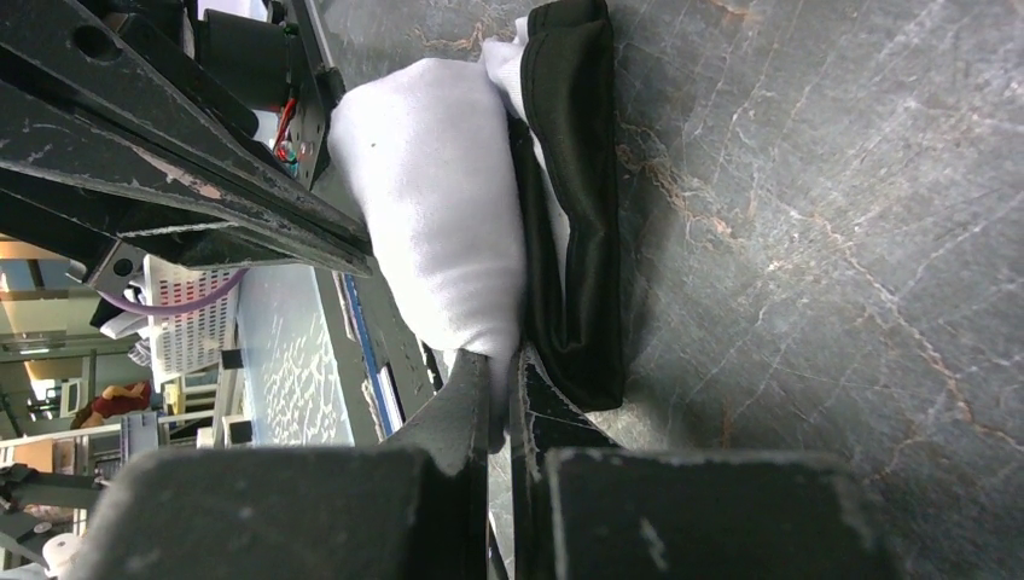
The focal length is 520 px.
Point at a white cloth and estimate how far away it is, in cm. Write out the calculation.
Location: (417, 141)
Edges: (385, 278), (520, 220)
Apparent size = √((520 - 385)² + (278 - 220)²) = 147 px
Real size ≈ 3.9 cm
Depth = focal length × real size / apparent size = 520 × 3.9 / 147 = 13.8 cm
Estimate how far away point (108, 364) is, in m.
3.822
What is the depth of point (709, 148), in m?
0.116
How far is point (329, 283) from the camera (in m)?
0.350
